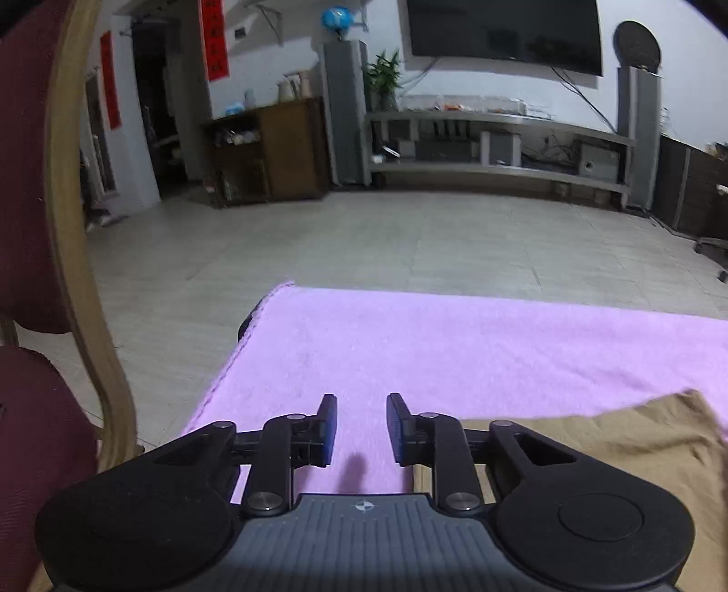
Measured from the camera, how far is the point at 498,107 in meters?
1.624

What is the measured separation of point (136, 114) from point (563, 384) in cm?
384.2

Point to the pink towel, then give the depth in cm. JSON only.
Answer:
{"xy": [455, 346], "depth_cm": 25.6}

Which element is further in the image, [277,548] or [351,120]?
[351,120]

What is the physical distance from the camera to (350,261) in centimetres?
124.7

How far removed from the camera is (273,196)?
2.012m

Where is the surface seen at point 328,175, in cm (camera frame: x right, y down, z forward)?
(-23.8, -93.7, 202.8)

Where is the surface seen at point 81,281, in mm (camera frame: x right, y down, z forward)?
(-196, -28, 171)

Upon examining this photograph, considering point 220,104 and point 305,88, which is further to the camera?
point 220,104

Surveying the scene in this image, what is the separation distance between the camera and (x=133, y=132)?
2367 millimetres

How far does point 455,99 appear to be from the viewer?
167.6cm

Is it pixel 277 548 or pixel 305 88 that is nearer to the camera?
pixel 277 548

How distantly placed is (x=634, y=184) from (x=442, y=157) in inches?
51.53

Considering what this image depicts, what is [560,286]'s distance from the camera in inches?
39.47

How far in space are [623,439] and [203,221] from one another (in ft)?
7.606

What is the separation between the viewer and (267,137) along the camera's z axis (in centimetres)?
177.6

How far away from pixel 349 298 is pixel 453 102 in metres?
1.962

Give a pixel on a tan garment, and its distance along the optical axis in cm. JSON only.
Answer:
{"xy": [641, 441], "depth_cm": 15.4}

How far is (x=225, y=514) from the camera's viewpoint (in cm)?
5.4
